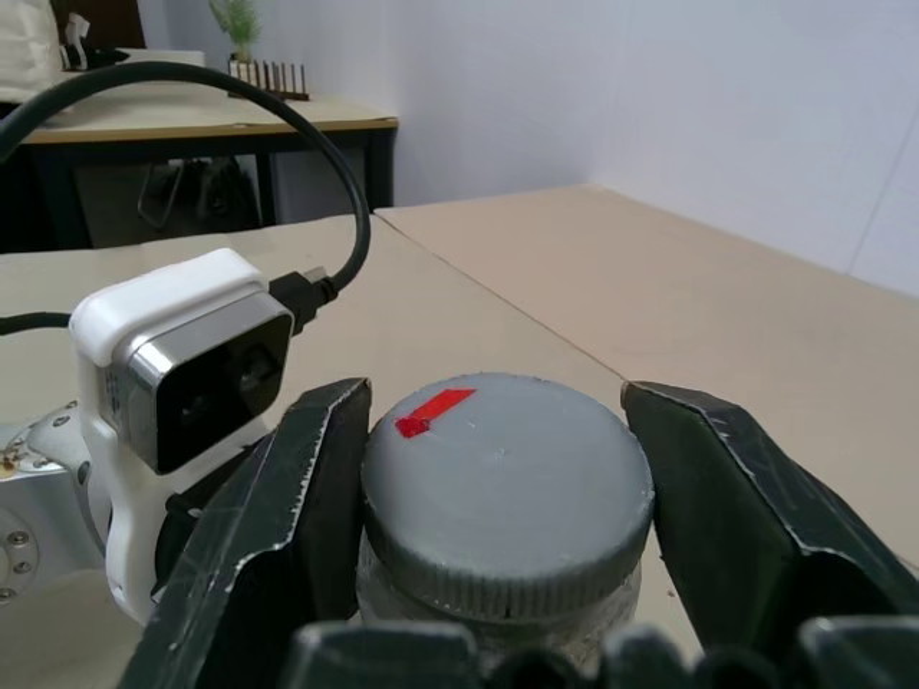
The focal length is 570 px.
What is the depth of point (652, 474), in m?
0.092
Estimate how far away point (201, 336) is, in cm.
13.1
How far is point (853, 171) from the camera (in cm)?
59.6
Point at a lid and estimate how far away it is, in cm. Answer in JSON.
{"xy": [506, 490], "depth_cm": 8.2}
